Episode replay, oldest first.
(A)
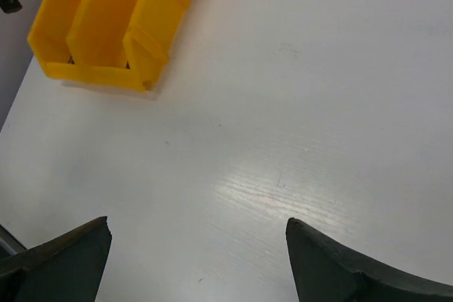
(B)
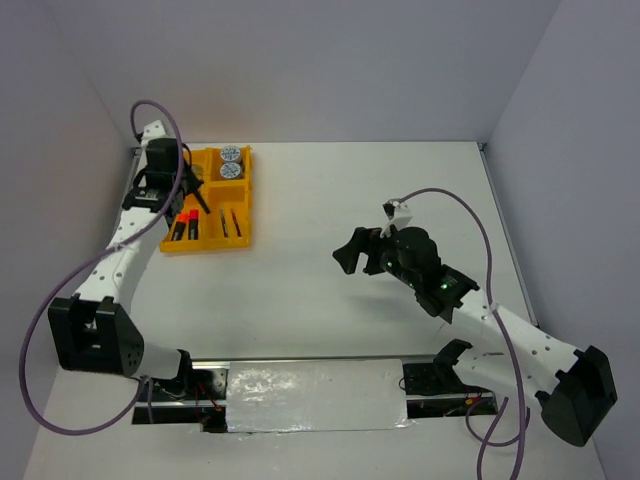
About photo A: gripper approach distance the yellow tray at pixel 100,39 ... 38.7 cm
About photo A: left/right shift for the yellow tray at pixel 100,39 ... 16.2 cm to the left
